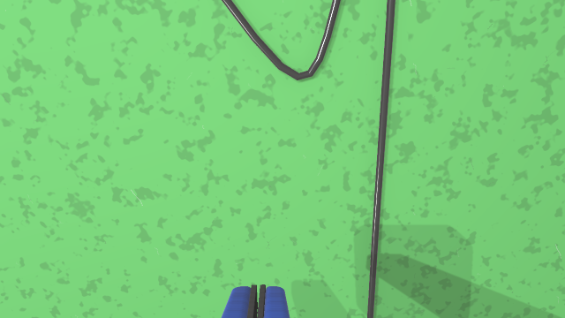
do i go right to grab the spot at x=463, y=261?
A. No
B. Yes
B
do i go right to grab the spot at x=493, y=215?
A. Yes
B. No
A
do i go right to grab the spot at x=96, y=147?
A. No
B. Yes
A
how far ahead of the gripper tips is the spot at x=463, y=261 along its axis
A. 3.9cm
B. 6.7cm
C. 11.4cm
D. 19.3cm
B
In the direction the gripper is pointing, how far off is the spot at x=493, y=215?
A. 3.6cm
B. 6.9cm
B
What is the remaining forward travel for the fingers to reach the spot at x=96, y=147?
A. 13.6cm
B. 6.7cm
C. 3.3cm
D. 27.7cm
B
